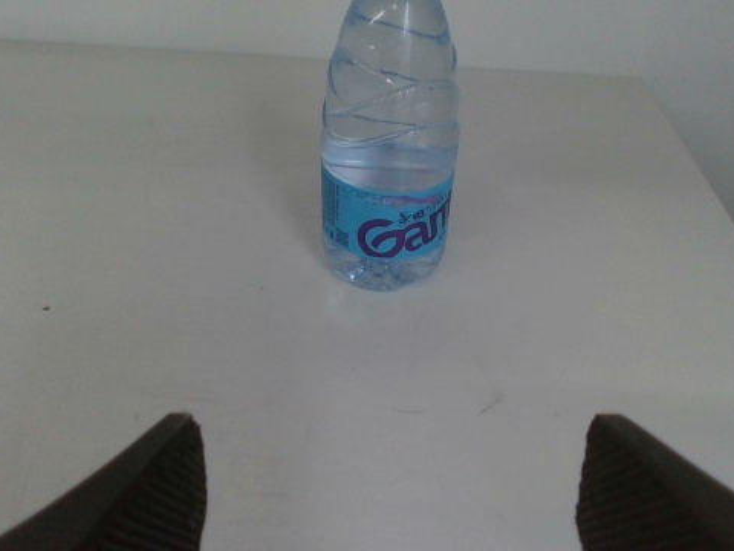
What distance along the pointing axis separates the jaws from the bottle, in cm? 20.5 centimeters
